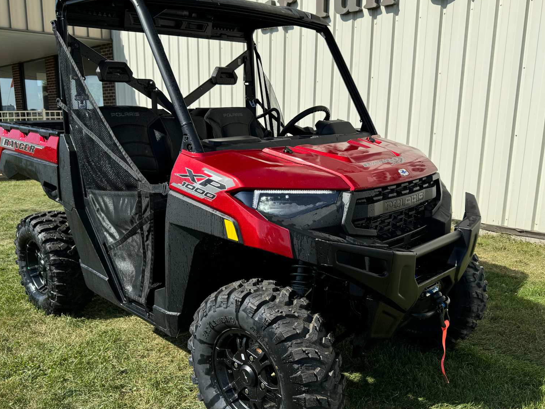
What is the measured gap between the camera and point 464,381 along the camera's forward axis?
2949 millimetres

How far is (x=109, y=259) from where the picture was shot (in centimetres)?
312

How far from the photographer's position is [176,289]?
2606mm

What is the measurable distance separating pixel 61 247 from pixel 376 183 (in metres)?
2.35

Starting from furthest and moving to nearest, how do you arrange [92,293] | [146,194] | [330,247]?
1. [92,293]
2. [146,194]
3. [330,247]

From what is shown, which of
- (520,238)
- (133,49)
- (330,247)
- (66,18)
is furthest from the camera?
(133,49)

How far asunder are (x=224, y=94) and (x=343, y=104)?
2.54 m

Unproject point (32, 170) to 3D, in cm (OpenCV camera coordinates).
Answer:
(-176, -25, 373)

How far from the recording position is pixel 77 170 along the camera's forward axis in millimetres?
3258

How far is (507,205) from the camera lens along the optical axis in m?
6.12

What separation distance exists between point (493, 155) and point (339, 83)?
7.75ft

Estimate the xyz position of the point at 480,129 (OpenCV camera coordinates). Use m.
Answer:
(2.48, -0.89, 6.19)

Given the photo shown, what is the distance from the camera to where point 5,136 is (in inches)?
164

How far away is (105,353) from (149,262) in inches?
34.2

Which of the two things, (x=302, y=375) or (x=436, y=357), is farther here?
(x=436, y=357)

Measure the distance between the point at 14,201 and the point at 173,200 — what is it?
275 inches

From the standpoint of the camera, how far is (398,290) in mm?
2154

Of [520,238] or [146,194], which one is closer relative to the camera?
[146,194]

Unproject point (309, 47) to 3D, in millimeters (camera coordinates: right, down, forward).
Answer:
(537, -2283, 7576)

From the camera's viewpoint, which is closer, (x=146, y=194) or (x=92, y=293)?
(x=146, y=194)

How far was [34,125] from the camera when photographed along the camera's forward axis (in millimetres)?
4064

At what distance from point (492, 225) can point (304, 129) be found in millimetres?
3667

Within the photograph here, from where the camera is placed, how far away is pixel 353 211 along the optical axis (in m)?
2.29
